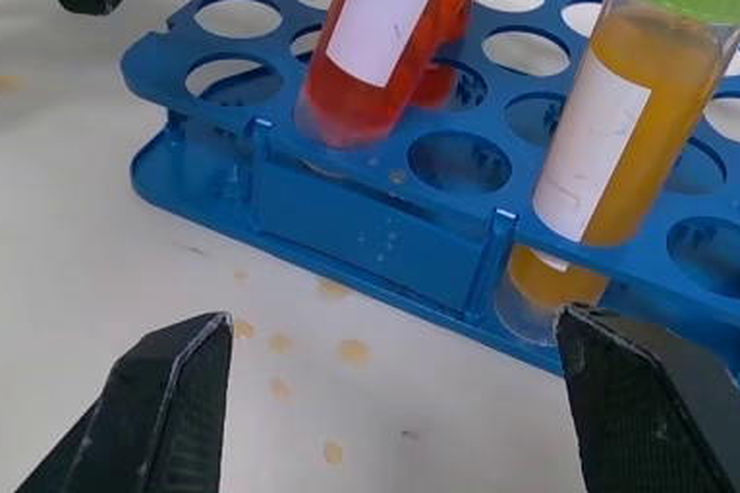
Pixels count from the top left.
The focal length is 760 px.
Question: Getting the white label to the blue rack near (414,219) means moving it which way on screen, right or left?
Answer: left

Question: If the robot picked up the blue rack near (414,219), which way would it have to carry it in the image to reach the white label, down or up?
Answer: up

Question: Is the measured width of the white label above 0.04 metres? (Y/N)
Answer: N

